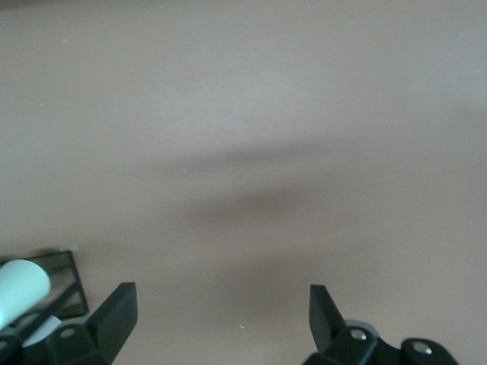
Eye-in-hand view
Question: Robot, how far forward along the gripper's pointing direction is the light blue cup from your fingertips?
(1) 127 mm
(2) 259 mm
(3) 369 mm
(4) 181 mm
Answer: (2)

Question: Sideways, where's the light blue cup compared to the fingertips?
(1) right: 313 mm
(2) left: 313 mm
Answer: (2)

